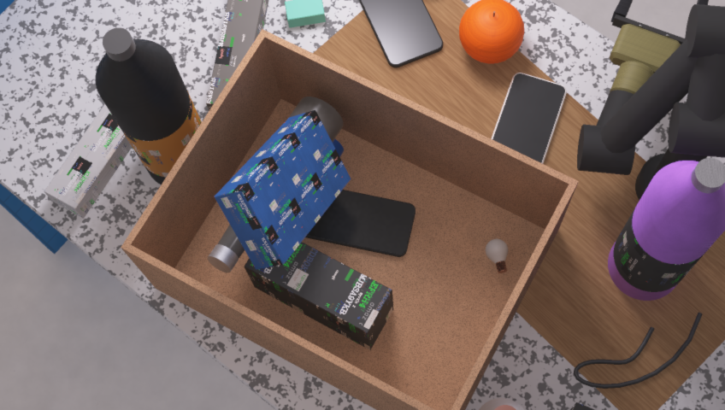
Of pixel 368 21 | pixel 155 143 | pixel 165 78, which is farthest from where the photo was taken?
pixel 368 21

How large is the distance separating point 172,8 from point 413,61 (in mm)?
335

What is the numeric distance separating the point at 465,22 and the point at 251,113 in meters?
0.293

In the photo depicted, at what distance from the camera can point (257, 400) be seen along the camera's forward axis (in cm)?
192.3

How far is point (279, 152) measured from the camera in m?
1.164

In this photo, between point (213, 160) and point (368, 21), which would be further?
point (368, 21)

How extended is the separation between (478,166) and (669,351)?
315mm

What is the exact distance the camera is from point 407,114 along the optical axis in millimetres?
1231

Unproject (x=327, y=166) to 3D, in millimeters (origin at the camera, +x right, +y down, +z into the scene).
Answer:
(-39, -44, 1233)

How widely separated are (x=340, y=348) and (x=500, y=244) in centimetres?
22.8

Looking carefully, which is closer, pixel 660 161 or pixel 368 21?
pixel 660 161

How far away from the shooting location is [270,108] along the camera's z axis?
1.384m

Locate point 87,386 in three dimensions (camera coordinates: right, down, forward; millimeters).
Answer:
(-494, 326, 1944)

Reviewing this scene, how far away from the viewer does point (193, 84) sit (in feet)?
4.659

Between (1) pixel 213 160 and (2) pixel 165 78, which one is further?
(1) pixel 213 160

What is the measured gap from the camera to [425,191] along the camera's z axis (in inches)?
53.25

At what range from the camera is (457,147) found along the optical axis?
4.072ft

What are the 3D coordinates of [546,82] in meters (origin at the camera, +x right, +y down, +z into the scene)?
(0.236, -0.157, 1.390)

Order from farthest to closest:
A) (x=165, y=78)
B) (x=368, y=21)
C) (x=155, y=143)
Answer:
(x=368, y=21) > (x=155, y=143) > (x=165, y=78)

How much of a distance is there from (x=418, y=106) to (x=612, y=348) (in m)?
0.371

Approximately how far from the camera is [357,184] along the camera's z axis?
1360 mm

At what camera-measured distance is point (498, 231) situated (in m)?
1.331

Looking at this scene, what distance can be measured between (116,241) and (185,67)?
250mm
